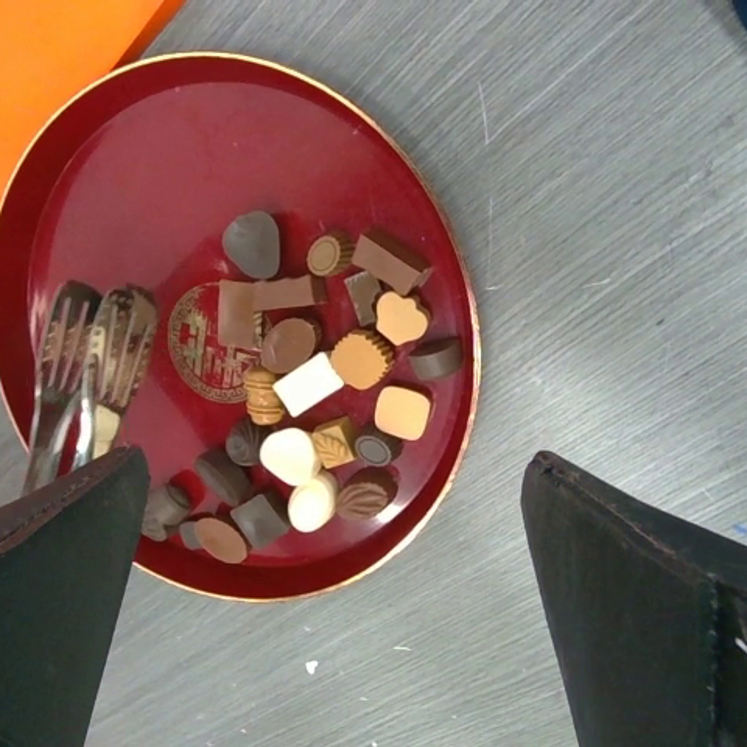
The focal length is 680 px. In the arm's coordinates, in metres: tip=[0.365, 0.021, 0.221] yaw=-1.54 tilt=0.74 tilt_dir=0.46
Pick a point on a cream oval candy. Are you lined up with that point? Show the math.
Cream oval candy: at (288, 455)
Spot straight below the gripper: (471, 344)
Offset right in the image ≈ -0.098 m
Offset up in the image ≈ -0.067 m
Image right, in the arm's axes = (cos(yaw), sin(yaw)) = (cos(-1.54), sin(-1.54)) = (0.031, -1.000)
Image up, in the arm's axes = (-sin(yaw), cos(yaw)) = (1.000, 0.031)
Move = offset right × image right + offset up × image up = -0.098 × (0.031, -1.000) + (-0.067) × (1.000, 0.031) = (-0.070, 0.096) m
Goal = tip + move = (0.365, 0.021) + (-0.070, 0.096) = (0.295, 0.117) m
Length of the move = √((-0.070)² + 0.096²) = 0.119 m
Lined up (within 0.02 m)? 0.119 ≥ 0.02, so no
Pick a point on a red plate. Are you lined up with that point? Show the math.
Red plate: at (201, 139)
Spot straight below the gripper: (471, 344)
Offset right in the image ≈ -0.151 m
Offset up in the image ≈ 0.102 m
Image right, in the arm's axes = (cos(yaw), sin(yaw)) = (cos(-1.54), sin(-1.54)) = (0.031, -1.000)
Image up, in the arm's axes = (-sin(yaw), cos(yaw)) = (1.000, 0.031)
Move = offset right × image right + offset up × image up = -0.151 × (0.031, -1.000) + 0.102 × (1.000, 0.031) = (0.097, 0.154) m
Goal = tip + move = (0.365, 0.021) + (0.097, 0.154) = (0.462, 0.175) m
Length of the move = √(0.097² + 0.154²) = 0.182 m
Lined up (within 0.02 m)? 0.182 ≥ 0.02, so no
